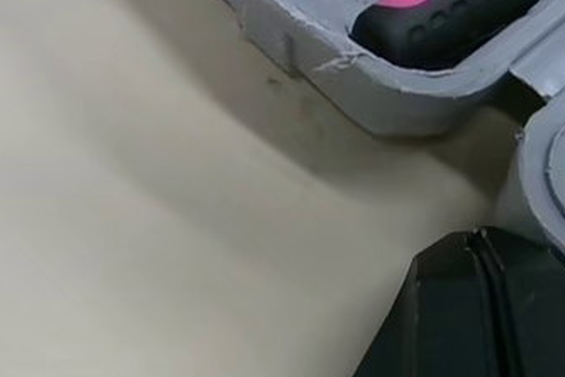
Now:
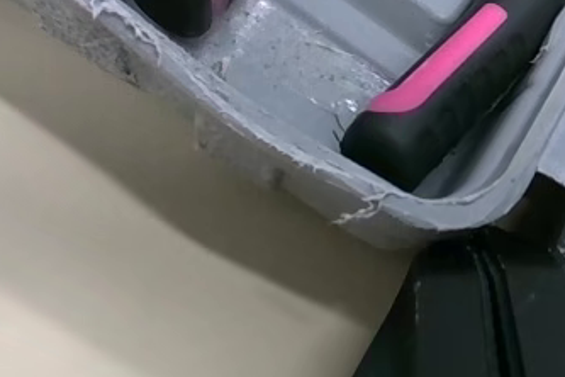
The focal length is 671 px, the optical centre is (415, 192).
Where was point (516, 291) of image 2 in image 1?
on the gripper
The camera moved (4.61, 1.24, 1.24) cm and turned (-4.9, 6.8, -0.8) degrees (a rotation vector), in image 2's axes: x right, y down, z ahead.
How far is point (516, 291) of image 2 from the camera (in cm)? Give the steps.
Same point in image 1: it moves with the camera, so can't triangulate
Estimated depth ~ 7.2 cm
